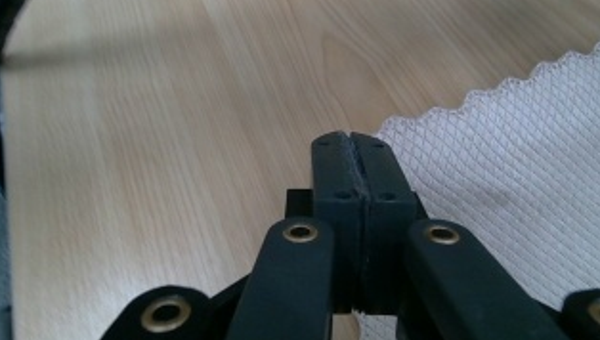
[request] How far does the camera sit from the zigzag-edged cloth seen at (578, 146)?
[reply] approx. 161 mm
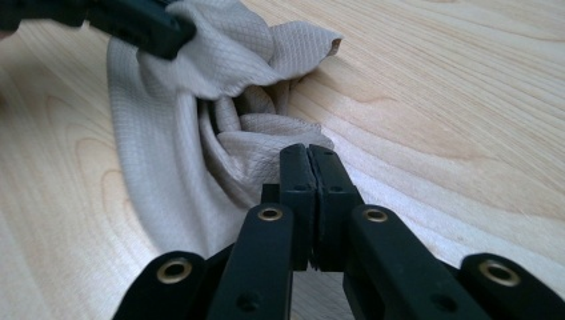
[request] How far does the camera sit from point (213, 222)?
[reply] approx. 107 mm
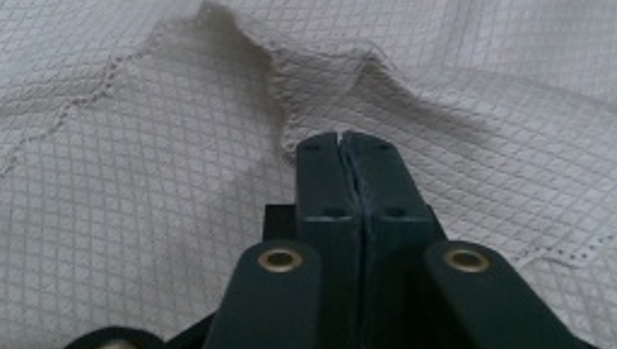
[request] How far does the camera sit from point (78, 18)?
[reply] approx. 124 mm
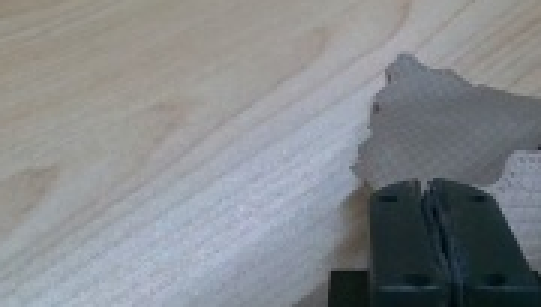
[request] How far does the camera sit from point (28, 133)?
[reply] approx. 168 mm
